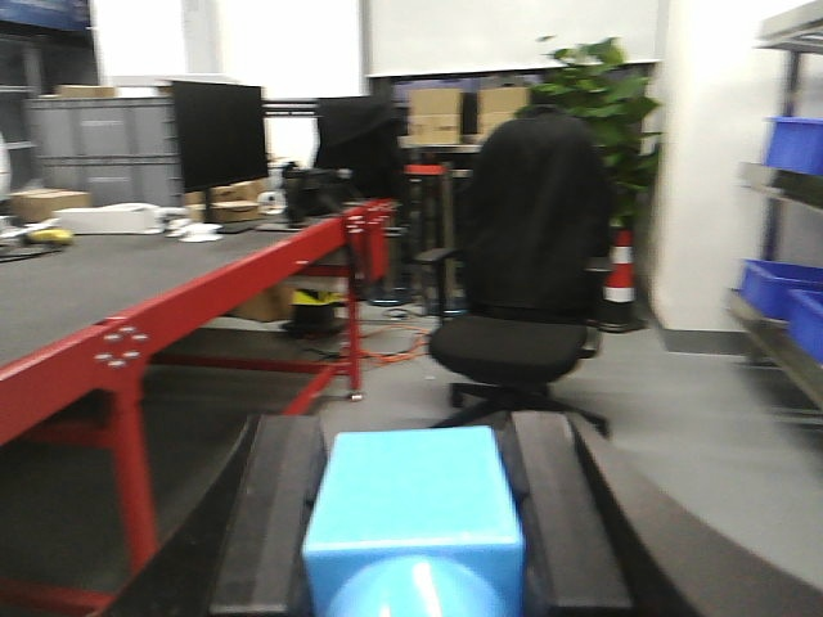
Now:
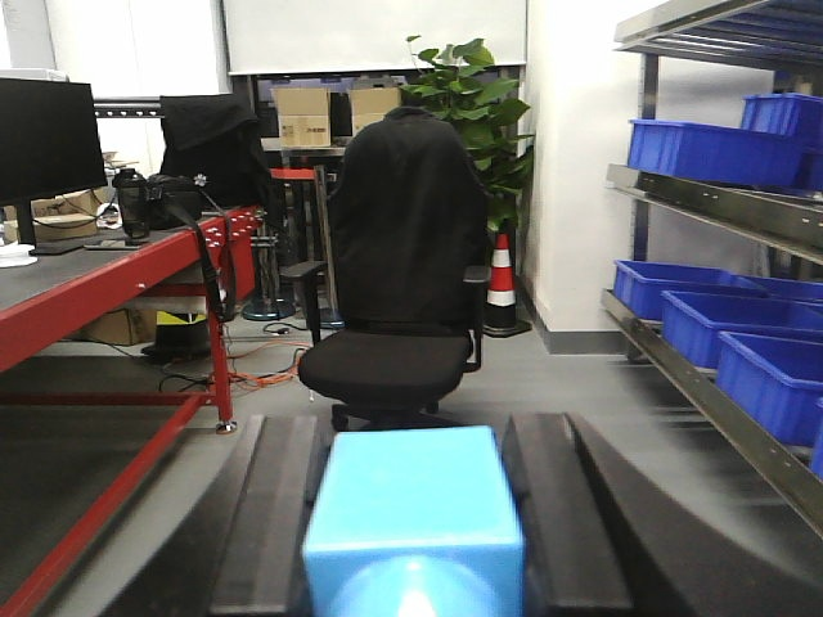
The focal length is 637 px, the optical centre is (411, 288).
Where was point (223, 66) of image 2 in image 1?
[362, 69]
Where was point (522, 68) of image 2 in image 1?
[654, 66]
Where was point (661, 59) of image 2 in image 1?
[805, 56]
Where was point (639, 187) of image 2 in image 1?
[775, 185]
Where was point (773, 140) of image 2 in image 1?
out of view
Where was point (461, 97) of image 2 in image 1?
[589, 95]
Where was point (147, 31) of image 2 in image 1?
[295, 37]
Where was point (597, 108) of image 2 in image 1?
[731, 106]
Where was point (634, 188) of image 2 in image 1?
[769, 186]
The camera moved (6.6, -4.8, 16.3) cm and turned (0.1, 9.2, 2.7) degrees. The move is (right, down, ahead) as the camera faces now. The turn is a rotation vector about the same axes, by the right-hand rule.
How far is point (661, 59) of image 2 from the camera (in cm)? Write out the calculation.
Same point in image 1: (805, 56)
Lens distortion: small
With the camera's turn undone = (805, 56) rotated by (-0.1, -9.2, -2.7) degrees = (665, 61)
Disparity in x = 665 - 661 = 4 px, too small to triangulate
Depth by eye: about 240.9 cm
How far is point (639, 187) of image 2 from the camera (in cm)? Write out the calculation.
Same point in image 1: (775, 185)
Lens distortion: small
With the camera's turn undone = (775, 185) rotated by (-0.1, -9.2, -2.7) degrees = (645, 180)
Disparity in y = 180 - 187 = -7 px, too small to triangulate
Depth by eye: about 221.5 cm
